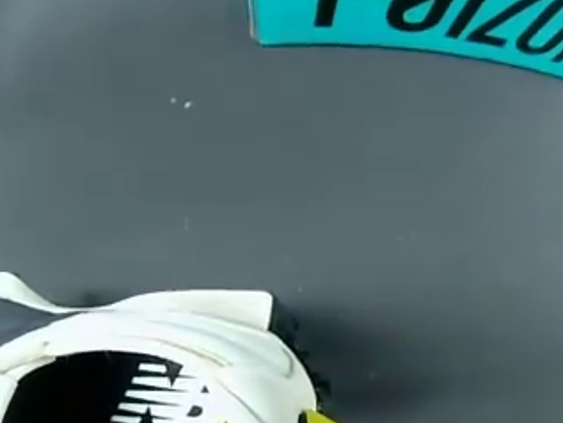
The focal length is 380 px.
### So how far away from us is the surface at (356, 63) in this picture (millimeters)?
319

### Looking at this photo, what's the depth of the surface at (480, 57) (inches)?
12.8

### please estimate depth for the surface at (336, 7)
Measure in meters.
0.272

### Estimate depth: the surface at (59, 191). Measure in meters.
0.288

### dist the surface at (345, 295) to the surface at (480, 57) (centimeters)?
27.8

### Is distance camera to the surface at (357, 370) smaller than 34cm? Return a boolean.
true

